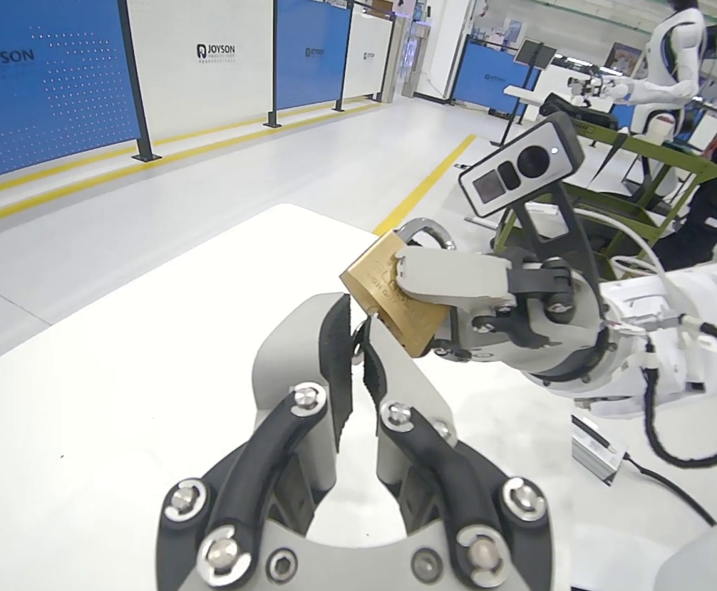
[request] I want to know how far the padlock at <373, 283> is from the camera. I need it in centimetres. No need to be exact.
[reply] Close to 13cm.
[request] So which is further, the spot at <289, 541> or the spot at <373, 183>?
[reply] The spot at <373, 183> is further.
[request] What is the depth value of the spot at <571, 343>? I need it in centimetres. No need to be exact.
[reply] Roughly 17cm.
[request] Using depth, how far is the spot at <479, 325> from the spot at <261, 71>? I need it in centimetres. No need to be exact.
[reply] They're about 383cm apart.
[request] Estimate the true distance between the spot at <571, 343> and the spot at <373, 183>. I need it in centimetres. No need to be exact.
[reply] 276cm or so.
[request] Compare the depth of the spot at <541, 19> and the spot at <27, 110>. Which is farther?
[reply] Probably the spot at <541, 19>.
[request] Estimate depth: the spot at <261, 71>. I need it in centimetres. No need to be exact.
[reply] 324cm from the camera.
